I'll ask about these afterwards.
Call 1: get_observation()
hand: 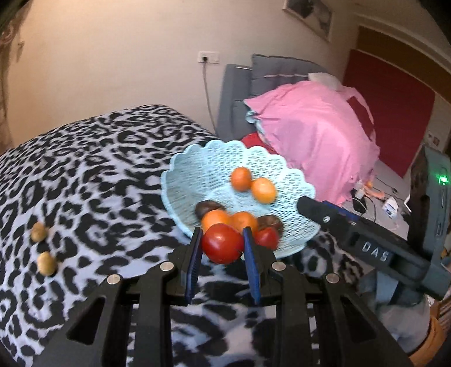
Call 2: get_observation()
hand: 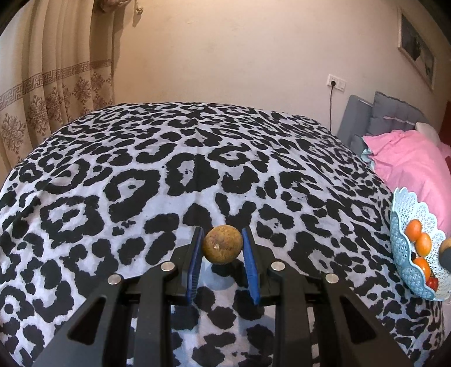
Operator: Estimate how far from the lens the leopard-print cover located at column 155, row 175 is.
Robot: 8.3 inches.
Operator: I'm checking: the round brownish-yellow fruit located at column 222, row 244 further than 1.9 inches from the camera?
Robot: Yes.
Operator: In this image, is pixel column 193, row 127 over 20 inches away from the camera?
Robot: No.
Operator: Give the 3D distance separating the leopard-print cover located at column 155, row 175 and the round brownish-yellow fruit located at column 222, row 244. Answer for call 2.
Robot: 5.6 inches.
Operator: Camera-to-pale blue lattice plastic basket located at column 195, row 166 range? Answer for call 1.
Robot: 11.0 inches.
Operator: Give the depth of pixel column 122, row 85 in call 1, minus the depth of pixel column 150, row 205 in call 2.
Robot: 28.2 inches.
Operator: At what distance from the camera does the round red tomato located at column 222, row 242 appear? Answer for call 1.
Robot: 4.2 inches.
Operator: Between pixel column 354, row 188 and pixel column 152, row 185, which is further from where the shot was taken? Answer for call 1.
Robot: Pixel column 354, row 188.
